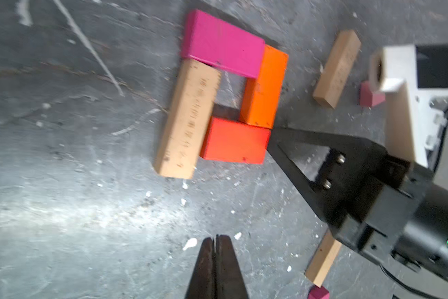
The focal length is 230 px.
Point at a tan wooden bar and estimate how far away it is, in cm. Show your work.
Location: (188, 120)
Endpoints: (171, 177), (203, 63)
Apparent size = sqrt((203 - 171)**2 + (177 - 63)**2) = 118 px
Physical size ~ 7.5 cm
Distance = focal length * physical size / apparent size = 230 * 7.5 / 118 = 14.6 cm
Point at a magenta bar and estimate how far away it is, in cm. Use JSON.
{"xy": [222, 45], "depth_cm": 15.8}
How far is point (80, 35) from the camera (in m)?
0.126
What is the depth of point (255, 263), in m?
0.245
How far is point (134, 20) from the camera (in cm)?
13.9
